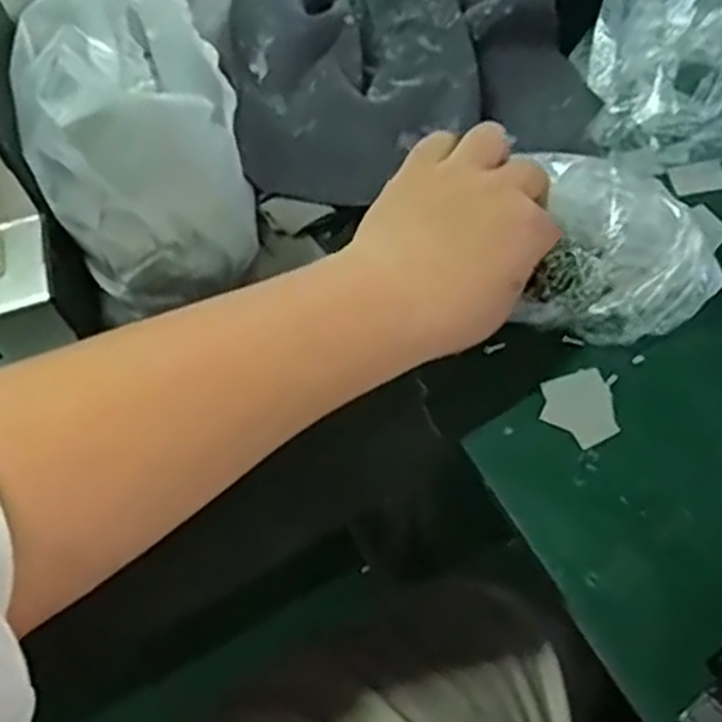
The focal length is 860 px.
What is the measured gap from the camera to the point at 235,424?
0.36 meters

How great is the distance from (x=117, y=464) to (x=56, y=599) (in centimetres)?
6.2

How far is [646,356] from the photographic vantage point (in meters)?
0.46

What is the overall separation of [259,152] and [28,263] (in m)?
0.15

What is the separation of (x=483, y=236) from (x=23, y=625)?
24.5 centimetres

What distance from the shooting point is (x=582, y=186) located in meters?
0.48

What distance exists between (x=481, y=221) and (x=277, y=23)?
0.24 metres

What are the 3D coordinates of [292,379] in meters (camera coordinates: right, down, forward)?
(-0.028, 0.008, 0.362)

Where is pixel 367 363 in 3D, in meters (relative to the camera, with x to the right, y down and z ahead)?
(0.003, 0.001, 0.378)

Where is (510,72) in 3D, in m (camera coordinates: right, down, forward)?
(0.100, -0.192, 0.571)

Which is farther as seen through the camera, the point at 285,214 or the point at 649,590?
the point at 285,214

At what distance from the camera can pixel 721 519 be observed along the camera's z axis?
1.347ft

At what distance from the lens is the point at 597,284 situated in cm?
47.0

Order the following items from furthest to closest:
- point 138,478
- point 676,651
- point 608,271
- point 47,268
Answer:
point 608,271 > point 47,268 > point 676,651 > point 138,478

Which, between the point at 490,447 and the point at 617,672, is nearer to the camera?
the point at 617,672

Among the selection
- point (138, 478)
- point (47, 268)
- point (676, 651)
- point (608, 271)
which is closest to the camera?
point (138, 478)

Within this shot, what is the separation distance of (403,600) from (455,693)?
0.303ft

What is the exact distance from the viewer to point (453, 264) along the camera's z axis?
36.9 cm

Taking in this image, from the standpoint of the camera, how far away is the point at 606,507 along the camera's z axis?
423 millimetres

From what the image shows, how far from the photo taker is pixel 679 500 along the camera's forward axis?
419 millimetres

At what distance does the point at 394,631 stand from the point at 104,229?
1.144 ft

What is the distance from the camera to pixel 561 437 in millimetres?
444

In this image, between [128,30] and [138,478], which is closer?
[138,478]
